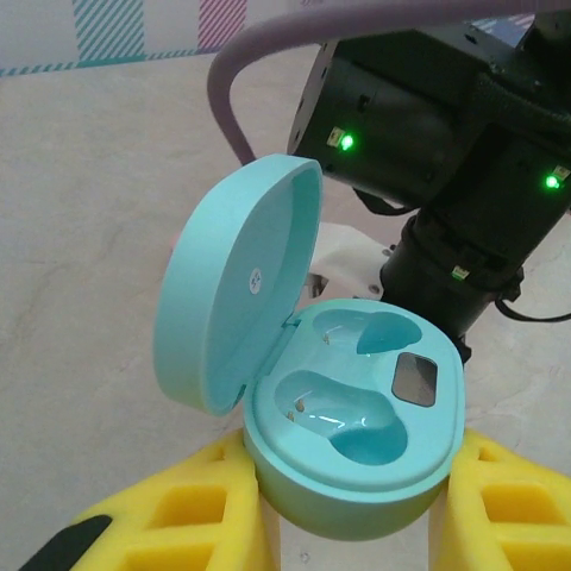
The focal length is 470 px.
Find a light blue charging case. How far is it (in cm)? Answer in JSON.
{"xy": [352, 386], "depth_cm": 8.6}
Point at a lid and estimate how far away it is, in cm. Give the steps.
Position in the image: (226, 330)
Endpoints: (188, 403), (281, 155)
Apparent size = sqrt((281 - 188)^2 + (403 - 155)^2) = 265 px
Real size ≈ 4.6 cm
Distance from the camera = focal length * real size / apparent size = 470 * 4.6 / 265 = 8.2 cm
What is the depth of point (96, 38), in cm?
56.3
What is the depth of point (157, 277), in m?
0.373
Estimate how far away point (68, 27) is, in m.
0.531
